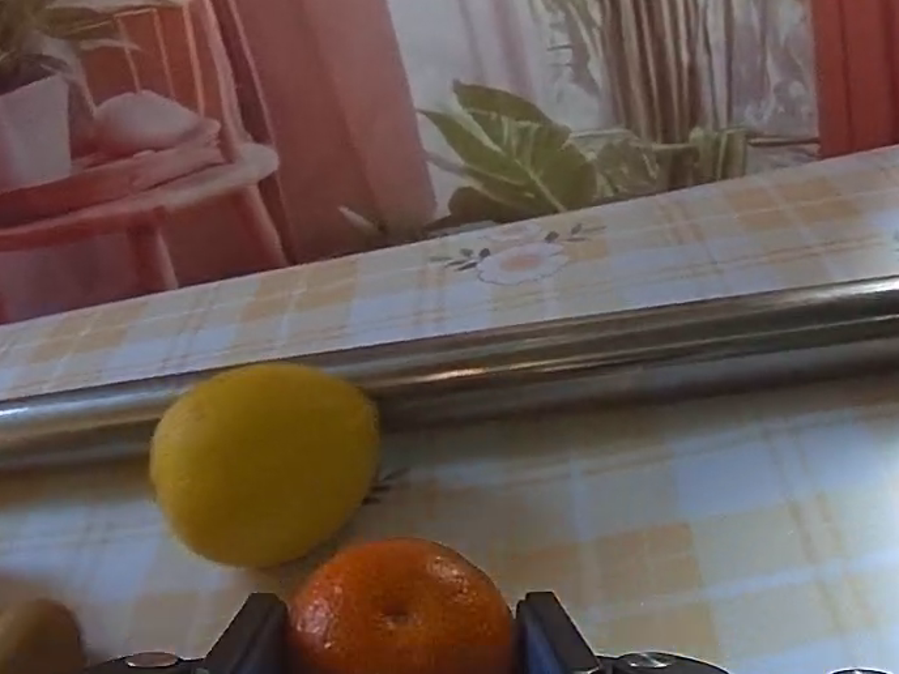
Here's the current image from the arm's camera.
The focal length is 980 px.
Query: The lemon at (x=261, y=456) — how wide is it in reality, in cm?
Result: 6.0 cm
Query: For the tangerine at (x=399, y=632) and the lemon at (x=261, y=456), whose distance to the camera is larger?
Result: the lemon
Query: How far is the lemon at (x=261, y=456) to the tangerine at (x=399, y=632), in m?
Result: 0.122 m
